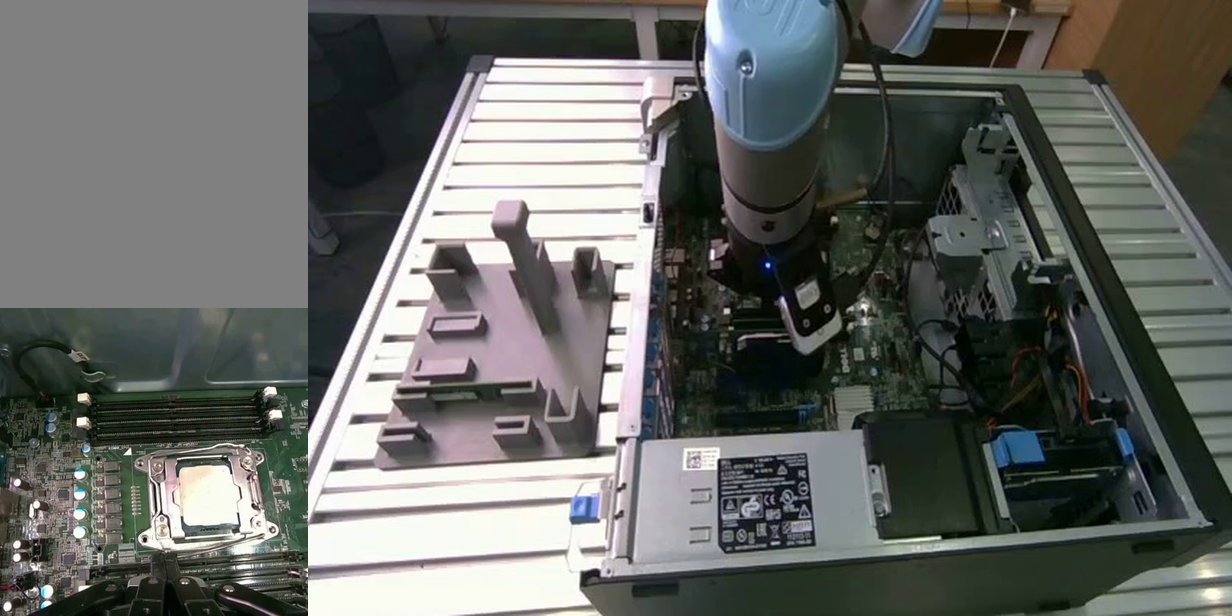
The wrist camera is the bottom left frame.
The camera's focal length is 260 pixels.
what depth is the cpu near x=210, y=494 at
Answer:
The cpu near x=210, y=494 lies at roughly 186 mm from the camera.
Looking at this photo, what's the depth of pixel x=249, y=370?
Answer:
Pixel x=249, y=370 sits 203 mm from the camera.
In terms of depth, which comes first from the camera: pixel x=20, y=471 or pixel x=156, y=321?
Answer:
Depth-wise, of pixel x=20, y=471 and pixel x=156, y=321, the nearer is pixel x=156, y=321.
How much distance separates the camera from pixel x=188, y=567?
Answer:
Along the camera's viewing axis, pixel x=188, y=567 is 175 mm out.
What's the depth of pixel x=16, y=460 in this frame?
Answer:
The distance from the camera to pixel x=16, y=460 comes out to 192 mm.
Checking: how far is pixel x=139, y=345 from my camera right now?
Answer:
Measured from the camera, pixel x=139, y=345 is 171 mm away.
Let me check the distance from pixel x=139, y=345 to pixel x=156, y=321.
Answer:
Pixel x=156, y=321 lies at a distance from pixel x=139, y=345 of about 22 mm.
